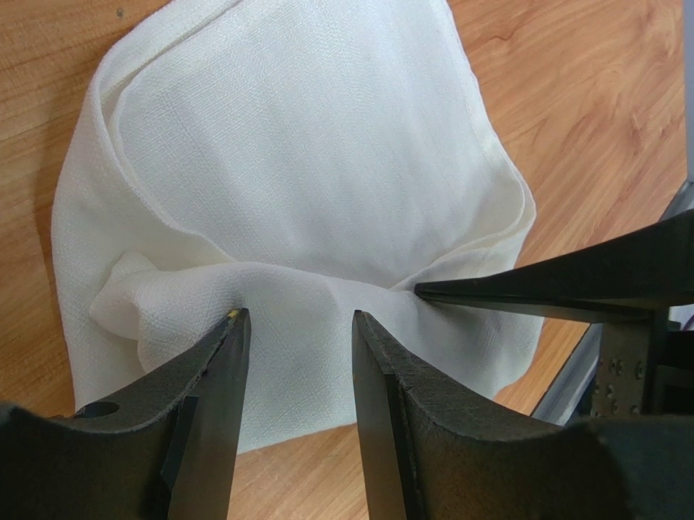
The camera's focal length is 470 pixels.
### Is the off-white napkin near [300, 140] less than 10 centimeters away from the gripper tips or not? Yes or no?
Yes

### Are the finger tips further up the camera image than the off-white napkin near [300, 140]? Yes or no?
No

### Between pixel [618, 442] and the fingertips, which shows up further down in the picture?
Pixel [618, 442]

